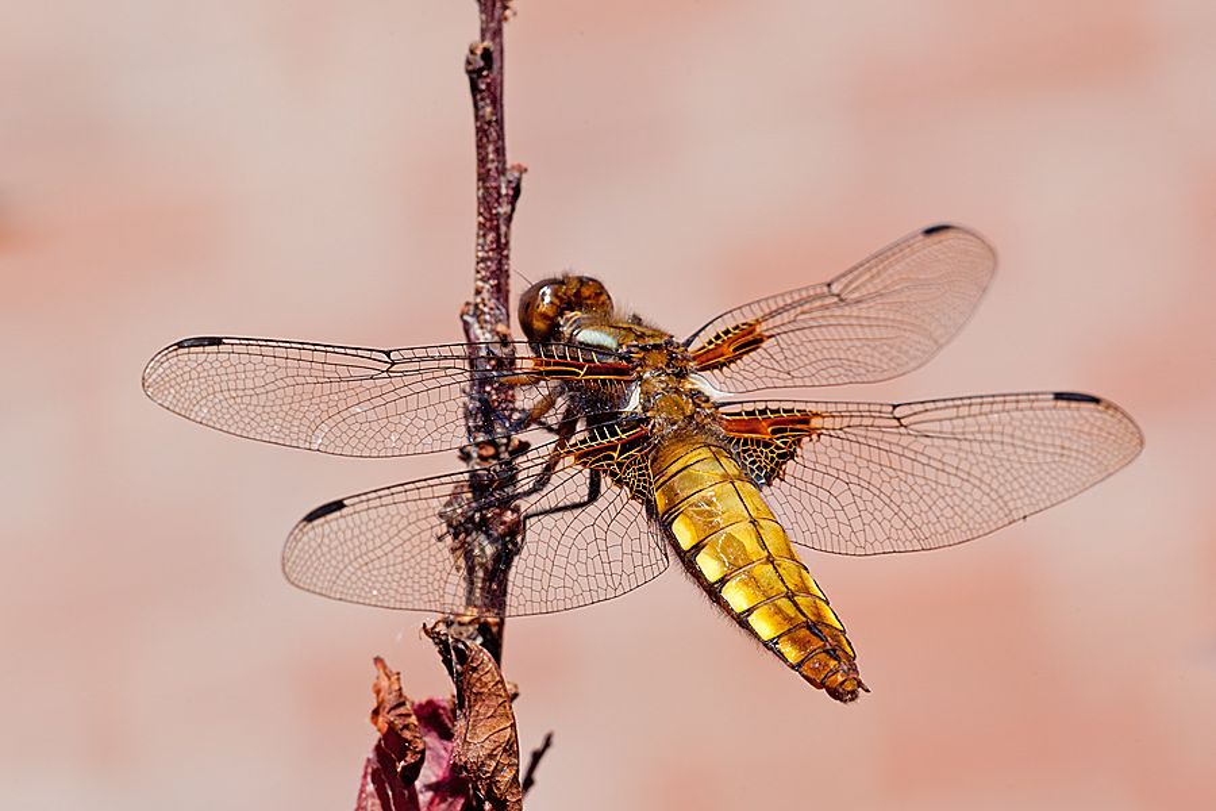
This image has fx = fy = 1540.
Input: Let me know the length of the dragonfly. Tell me briefly.
Output: Roughly 2.7 in.
Input: Give the depth of the dragonfly relative to the camera. Tell me briefly.
Output: It's about 4.2 in away.
